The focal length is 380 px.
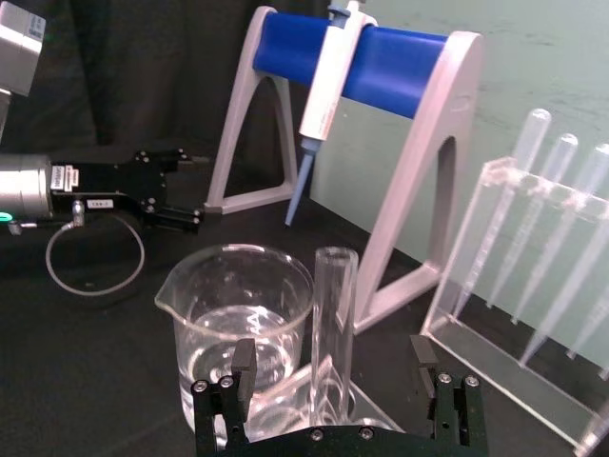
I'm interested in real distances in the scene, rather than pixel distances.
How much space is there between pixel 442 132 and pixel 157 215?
269 mm

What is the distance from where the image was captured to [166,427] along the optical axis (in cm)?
28.4

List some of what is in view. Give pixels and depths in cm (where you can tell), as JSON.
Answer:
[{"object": "rack", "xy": [466, 249], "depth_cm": 33.8}, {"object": "tube", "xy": [332, 325]}]

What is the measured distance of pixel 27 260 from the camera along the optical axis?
42.2 centimetres

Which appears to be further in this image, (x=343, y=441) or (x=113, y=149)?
(x=113, y=149)

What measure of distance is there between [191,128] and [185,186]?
0.262m

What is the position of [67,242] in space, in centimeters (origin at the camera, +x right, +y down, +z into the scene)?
(-29.0, 1.6, 45.4)

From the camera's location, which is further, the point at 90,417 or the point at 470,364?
the point at 470,364

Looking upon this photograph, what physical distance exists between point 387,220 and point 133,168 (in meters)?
0.256

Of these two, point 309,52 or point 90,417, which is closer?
point 90,417

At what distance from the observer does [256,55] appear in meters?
0.480

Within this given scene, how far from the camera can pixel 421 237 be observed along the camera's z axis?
2.849 feet

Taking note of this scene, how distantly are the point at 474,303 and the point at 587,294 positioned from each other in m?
0.359

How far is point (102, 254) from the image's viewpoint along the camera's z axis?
1.456ft

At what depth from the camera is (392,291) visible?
0.439m

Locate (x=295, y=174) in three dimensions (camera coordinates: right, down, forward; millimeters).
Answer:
(-14, -93, 637)

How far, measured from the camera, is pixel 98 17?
2.089 ft

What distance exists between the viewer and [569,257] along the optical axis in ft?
2.128
